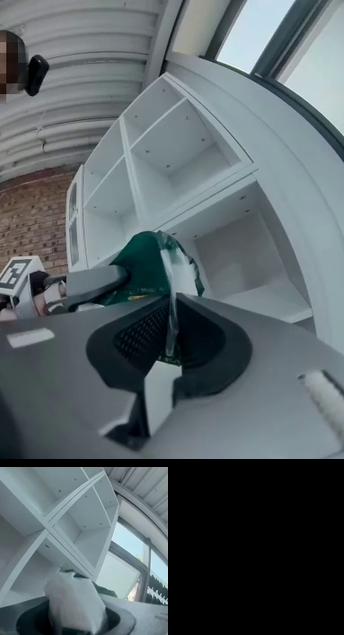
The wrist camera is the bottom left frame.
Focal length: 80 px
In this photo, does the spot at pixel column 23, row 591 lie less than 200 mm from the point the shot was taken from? No
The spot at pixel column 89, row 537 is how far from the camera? About 532 mm
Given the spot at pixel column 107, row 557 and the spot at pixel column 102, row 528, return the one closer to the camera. The spot at pixel column 102, row 528
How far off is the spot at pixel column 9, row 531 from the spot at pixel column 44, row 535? About 412 mm
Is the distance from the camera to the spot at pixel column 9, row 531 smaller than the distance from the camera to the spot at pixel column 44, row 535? No
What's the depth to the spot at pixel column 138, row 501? About 1160 mm
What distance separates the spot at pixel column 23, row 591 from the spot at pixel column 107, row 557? About 1084 mm
